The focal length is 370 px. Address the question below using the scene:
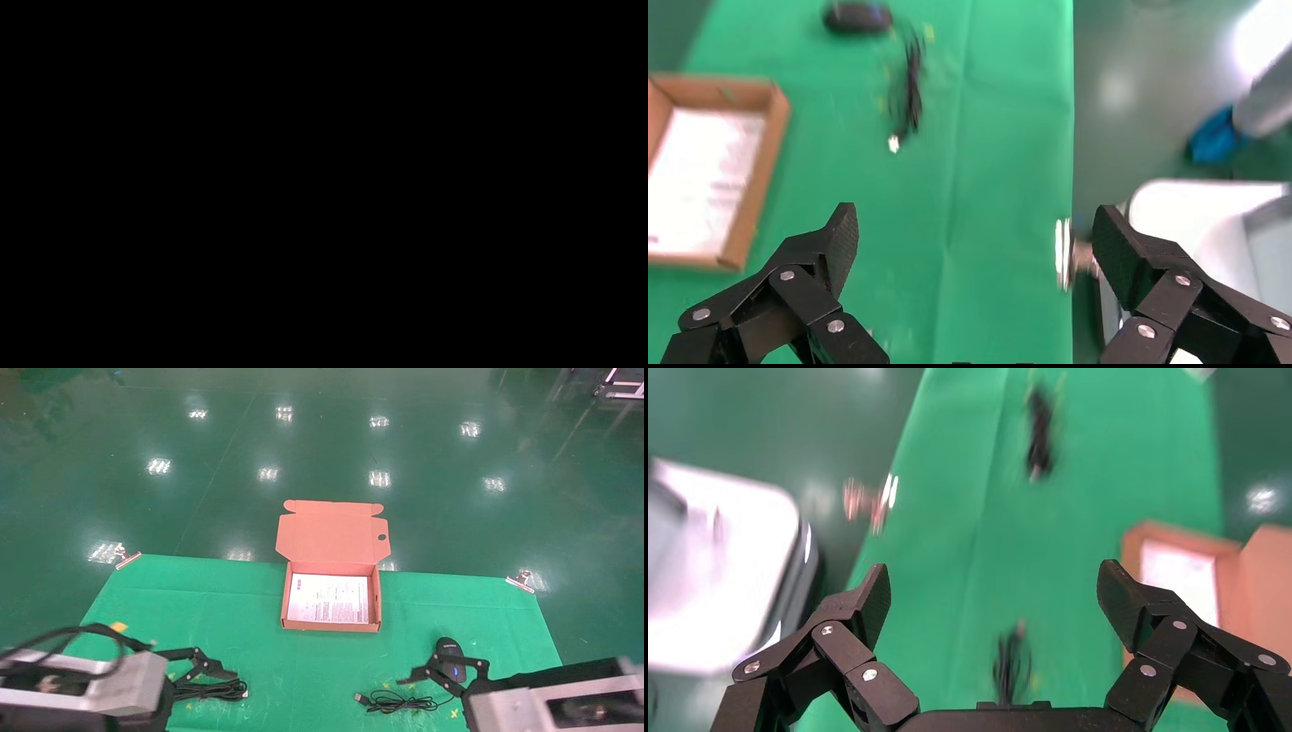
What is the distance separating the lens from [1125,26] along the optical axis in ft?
1.922

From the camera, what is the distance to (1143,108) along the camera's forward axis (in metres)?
0.526

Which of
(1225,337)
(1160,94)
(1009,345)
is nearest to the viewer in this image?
(1225,337)

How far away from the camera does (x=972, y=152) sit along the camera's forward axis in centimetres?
48.1

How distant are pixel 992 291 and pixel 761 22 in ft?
1.730

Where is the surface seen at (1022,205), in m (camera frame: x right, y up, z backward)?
(0.064, -0.028, -0.455)

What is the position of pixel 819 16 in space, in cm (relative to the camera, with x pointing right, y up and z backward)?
(-23.3, 25.7, -57.0)

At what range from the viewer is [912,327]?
1.292 ft

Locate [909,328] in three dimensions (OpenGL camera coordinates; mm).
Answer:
(-66, -158, -393)

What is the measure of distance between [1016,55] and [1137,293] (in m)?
0.475

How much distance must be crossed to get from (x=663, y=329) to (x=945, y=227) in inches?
13.04

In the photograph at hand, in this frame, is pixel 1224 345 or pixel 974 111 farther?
pixel 974 111

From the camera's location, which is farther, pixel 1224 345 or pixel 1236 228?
pixel 1236 228

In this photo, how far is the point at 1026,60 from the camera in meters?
0.541

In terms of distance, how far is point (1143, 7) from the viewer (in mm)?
603

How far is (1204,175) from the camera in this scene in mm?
486

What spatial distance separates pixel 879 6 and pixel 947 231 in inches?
14.06

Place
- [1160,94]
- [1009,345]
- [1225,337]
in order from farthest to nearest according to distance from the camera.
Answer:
[1160,94] > [1009,345] > [1225,337]

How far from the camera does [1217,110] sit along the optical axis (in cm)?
52.7

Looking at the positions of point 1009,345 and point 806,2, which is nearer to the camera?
point 1009,345

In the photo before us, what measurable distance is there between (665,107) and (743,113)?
0.104 metres

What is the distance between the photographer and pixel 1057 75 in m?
0.532

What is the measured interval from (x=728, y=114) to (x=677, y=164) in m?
0.089
